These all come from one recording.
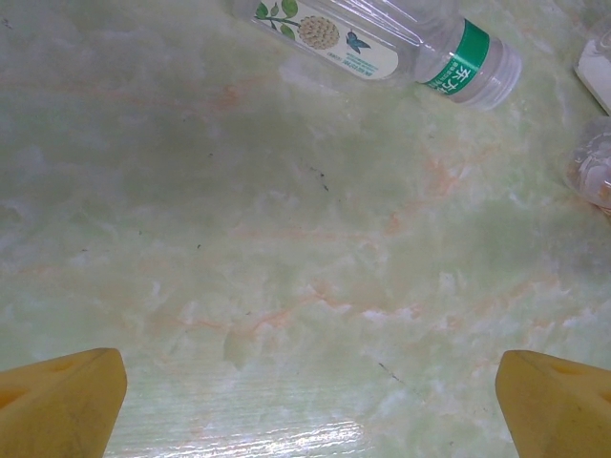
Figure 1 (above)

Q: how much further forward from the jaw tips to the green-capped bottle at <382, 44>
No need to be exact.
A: About 14 cm.
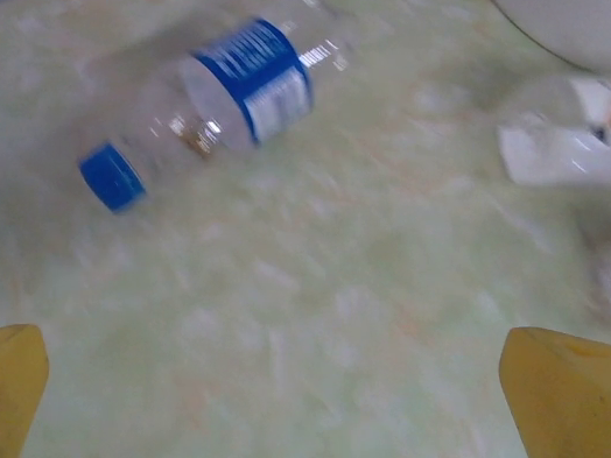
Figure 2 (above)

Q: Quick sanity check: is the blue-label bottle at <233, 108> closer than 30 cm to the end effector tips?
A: Yes.
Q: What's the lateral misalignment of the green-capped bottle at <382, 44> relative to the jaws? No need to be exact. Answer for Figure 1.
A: Right: 3 cm.
